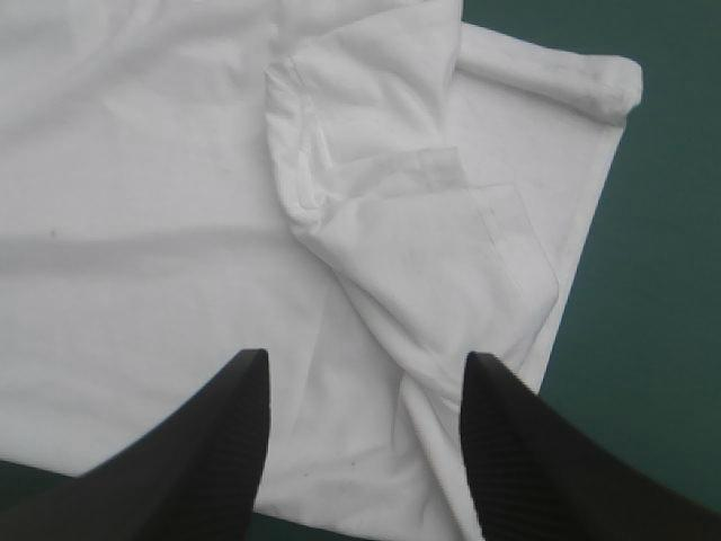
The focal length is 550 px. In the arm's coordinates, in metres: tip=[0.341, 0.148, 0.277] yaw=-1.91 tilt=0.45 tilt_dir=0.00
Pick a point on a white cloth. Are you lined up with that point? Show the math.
White cloth: at (436, 163)
Spot straight below the gripper: (414, 324)
Offset right in the image ≈ 0.011 m
Offset up in the image ≈ 0.090 m
Image right, in the arm's axes = (cos(yaw), sin(yaw)) = (cos(-1.91), sin(-1.91)) = (-0.333, -0.943)
Image up, in the arm's axes = (-sin(yaw), cos(yaw)) = (0.943, -0.333)
Move = offset right × image right + offset up × image up = 0.011 × (-0.333, -0.943) + 0.090 × (0.943, -0.333) = (0.081, -0.040) m
New position = tip + move = (0.341, 0.148) + (0.081, -0.040) = (0.422, 0.108) m
Distance to move = √(0.081² + (-0.040)²) = 0.090 m
Lined up (within 0.02 m)? 0.090 ≥ 0.02, so no
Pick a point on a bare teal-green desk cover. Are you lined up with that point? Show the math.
Bare teal-green desk cover: at (634, 372)
Spot straight below the gripper: (414, 324)
Offset right in the image ≈ 0.116 m
Offset up in the image ≈ -0.022 m
Image right, in the arm's axes = (cos(yaw), sin(yaw)) = (cos(-1.91), sin(-1.91)) = (-0.333, -0.943)
Image up, in the arm's axes = (-sin(yaw), cos(yaw)) = (0.943, -0.333)
Move = offset right × image right + offset up × image up = 0.116 × (-0.333, -0.943) + (-0.022) × (0.943, -0.333) = (-0.059, -0.102) m
New position = tip + move = (0.341, 0.148) + (-0.059, -0.102) = (0.282, 0.046) m
Distance to move = √((-0.059)² + (-0.102)²) = 0.118 m
Lined up (within 0.02 m)? 0.118 ≥ 0.02, so no
